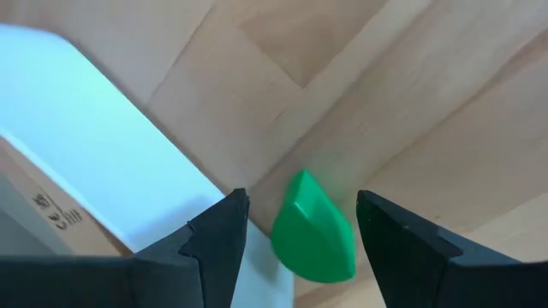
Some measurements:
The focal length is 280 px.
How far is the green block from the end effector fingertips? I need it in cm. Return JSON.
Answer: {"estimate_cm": 1.1}
